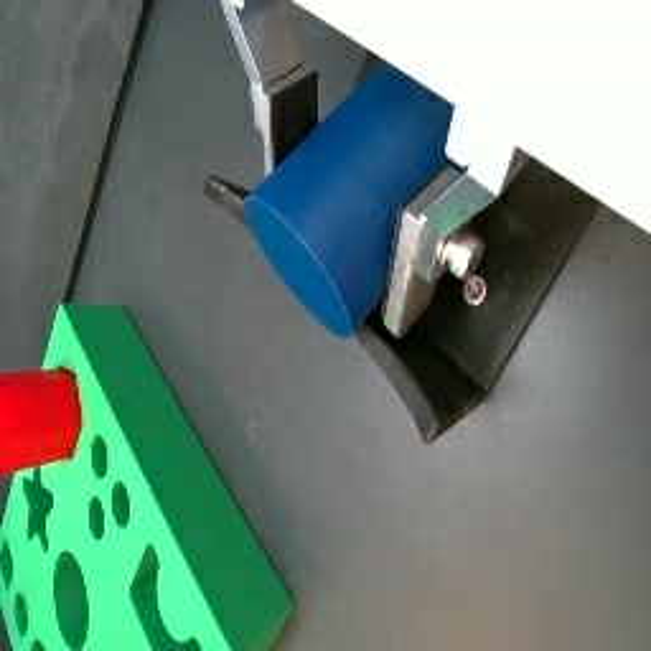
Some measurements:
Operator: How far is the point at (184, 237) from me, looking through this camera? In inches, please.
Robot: 11.5 in
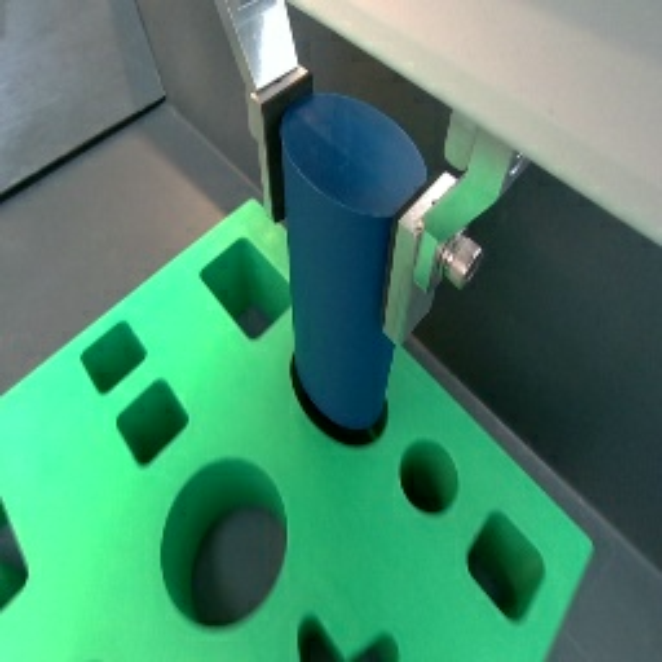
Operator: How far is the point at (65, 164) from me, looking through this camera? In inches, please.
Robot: 13.9 in
